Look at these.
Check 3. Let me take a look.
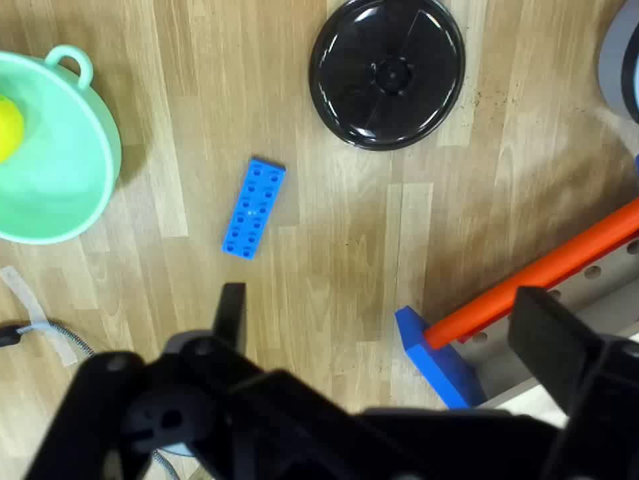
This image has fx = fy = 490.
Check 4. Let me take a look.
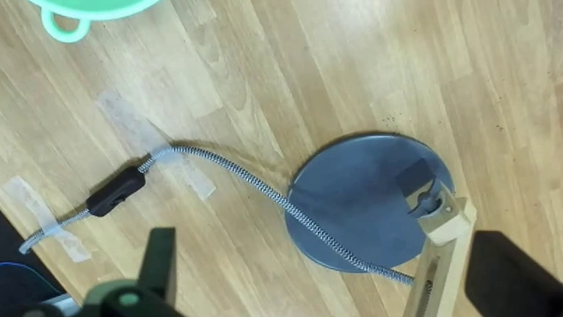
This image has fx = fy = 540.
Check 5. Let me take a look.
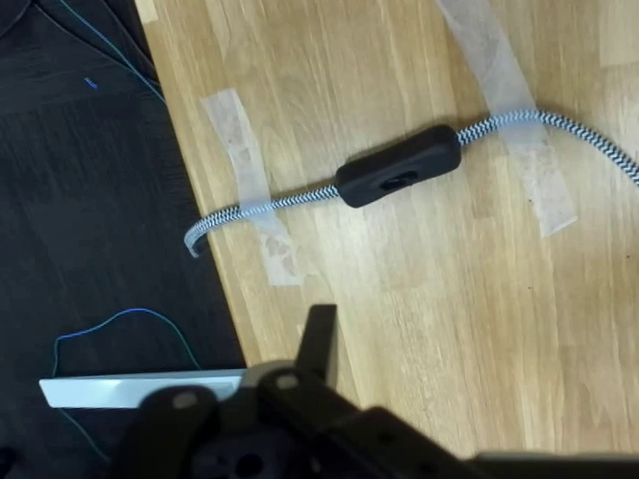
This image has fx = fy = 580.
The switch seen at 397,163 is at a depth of 25.4cm.
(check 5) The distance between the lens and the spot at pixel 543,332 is 28.7cm.
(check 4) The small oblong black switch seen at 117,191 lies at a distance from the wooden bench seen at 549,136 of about 36.7cm.
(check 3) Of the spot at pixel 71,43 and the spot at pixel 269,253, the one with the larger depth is the spot at pixel 269,253.
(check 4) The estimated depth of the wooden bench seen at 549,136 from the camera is 47.9cm.
